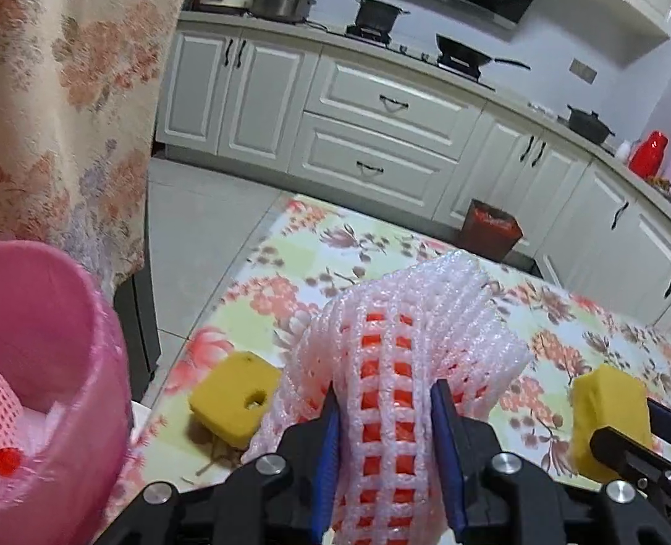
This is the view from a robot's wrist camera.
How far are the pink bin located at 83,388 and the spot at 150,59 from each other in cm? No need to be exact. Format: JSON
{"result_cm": 48}
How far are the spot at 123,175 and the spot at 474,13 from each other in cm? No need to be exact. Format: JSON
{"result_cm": 194}
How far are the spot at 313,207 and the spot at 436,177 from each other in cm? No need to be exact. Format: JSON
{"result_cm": 128}
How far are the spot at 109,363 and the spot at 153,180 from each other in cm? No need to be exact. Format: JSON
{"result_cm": 173}
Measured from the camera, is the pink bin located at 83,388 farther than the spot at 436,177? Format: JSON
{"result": false}
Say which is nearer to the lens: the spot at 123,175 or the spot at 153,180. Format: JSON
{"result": "spot at 123,175"}
